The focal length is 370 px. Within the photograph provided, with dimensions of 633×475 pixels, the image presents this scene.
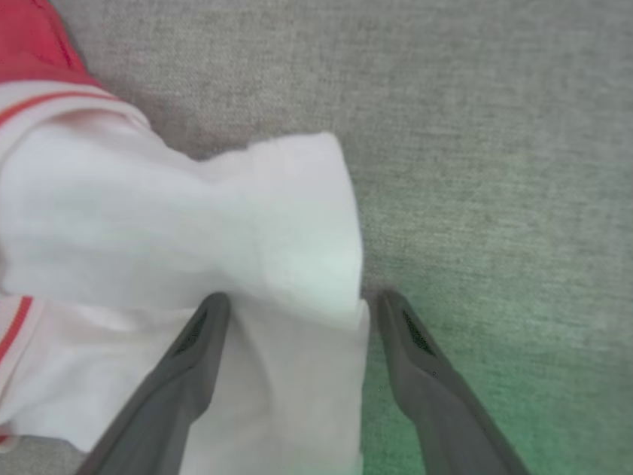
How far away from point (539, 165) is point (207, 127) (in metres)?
0.086

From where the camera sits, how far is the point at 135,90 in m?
0.104

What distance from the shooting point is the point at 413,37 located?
3.86 inches

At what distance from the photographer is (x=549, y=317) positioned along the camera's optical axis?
92 mm

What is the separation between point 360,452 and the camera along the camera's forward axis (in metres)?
0.097

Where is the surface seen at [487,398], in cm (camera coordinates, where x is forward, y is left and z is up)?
(9.2, -4.1, -3.9)

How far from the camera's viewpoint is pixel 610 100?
0.307 feet

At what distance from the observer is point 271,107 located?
100mm

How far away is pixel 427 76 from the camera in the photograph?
0.097 metres

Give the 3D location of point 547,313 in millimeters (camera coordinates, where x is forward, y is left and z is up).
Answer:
(92, -55, -18)

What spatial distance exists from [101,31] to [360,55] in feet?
0.255

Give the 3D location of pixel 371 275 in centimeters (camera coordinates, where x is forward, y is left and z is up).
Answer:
(9.6, -1.4, -1.0)

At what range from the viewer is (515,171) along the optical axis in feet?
0.308

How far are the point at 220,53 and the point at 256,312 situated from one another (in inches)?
2.83

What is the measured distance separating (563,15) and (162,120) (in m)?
0.109

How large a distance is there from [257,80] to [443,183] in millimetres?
56

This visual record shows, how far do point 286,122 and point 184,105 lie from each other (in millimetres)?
30

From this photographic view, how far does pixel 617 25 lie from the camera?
95 millimetres
